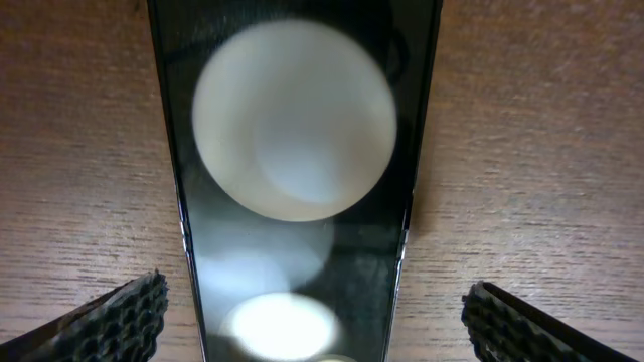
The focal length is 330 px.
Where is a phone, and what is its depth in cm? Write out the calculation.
Pixel: (318, 265)
Edge pixels: (175, 181), (414, 181)
Apparent size = 414 − 175 = 239 px
True size ≈ 7.6 cm
Distance from the camera = focal length × true size ÷ apparent size = 330 × 7.6 ÷ 239 = 10.5 cm
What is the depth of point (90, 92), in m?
0.095
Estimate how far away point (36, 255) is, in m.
0.118
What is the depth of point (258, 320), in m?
0.122
